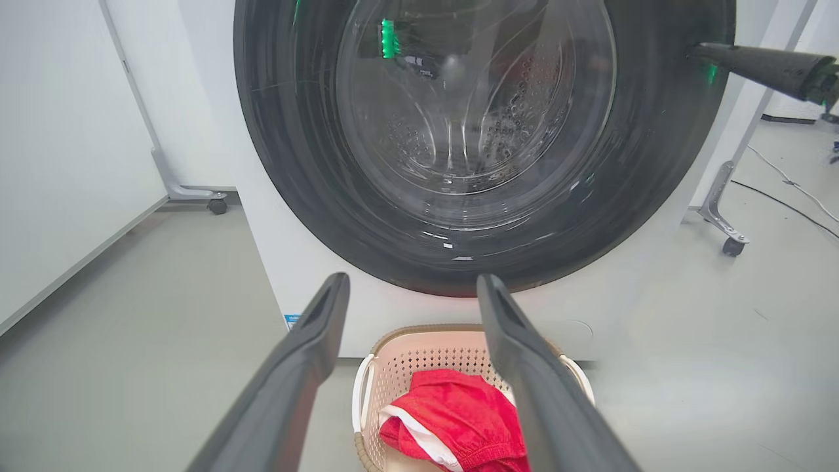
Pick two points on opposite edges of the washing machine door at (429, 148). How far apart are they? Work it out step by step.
Real span: about 45.9 cm
Opposite edges: (255, 148), (699, 148)
Span in the image = 699 - 255 = 444 px
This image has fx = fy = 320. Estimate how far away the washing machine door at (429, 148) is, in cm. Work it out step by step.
Distance = focal length * real span / span in the image = 320 * 45.9 / 444 = 33.1 cm
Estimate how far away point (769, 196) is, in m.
1.313
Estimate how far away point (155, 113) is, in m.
0.927
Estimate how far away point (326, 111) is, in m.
0.356
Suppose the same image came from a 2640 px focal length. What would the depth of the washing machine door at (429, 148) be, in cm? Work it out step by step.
Distance = focal length * real span / span in the image = 2640 * 45.9 / 444 = 272.9 cm
